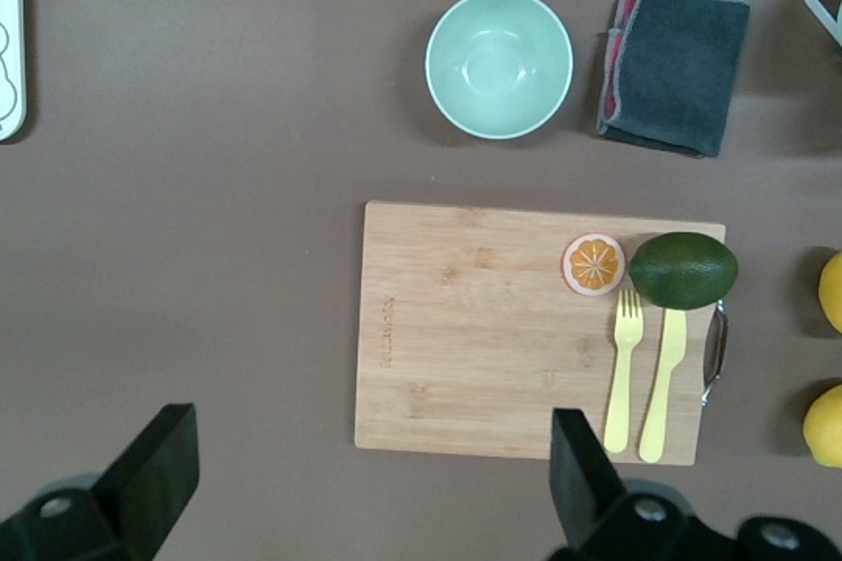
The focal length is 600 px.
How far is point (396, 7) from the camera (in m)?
0.537
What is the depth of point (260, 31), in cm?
54.1
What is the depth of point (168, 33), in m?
0.542
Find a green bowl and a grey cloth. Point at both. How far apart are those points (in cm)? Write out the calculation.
Green bowl: at (498, 64), depth ≈ 52.8 cm
Grey cloth: at (677, 64), depth ≈ 52.3 cm
Offset in the image plane ≈ 15.6 cm
Depth offset = 52.8 − 52.3 = 0.5 cm
Distance = √(offset in the image plane² + depth offset²) = √(15.6² + 0.5²) = 15.6 cm
